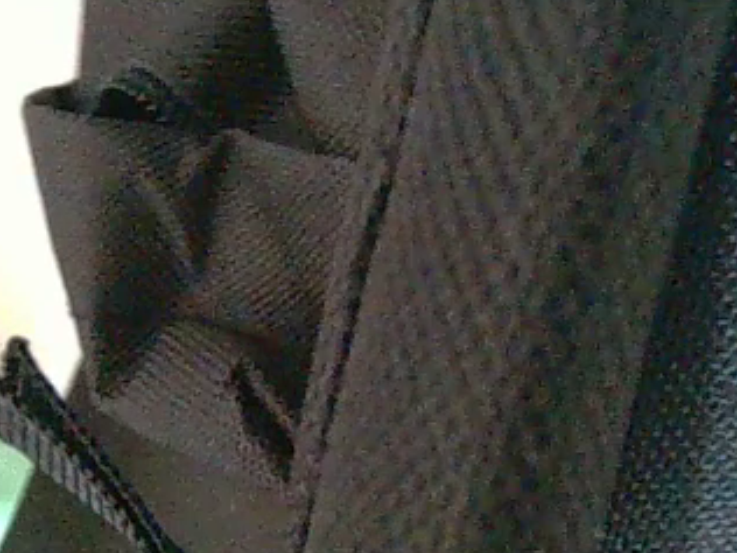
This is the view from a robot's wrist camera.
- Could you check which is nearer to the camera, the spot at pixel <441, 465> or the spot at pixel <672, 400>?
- The spot at pixel <441, 465>.
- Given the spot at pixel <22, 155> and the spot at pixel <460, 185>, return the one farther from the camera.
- The spot at pixel <22, 155>.
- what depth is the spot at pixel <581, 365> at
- 56 mm.
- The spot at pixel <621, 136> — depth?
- 56 mm.
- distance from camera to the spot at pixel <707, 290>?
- 74 mm.
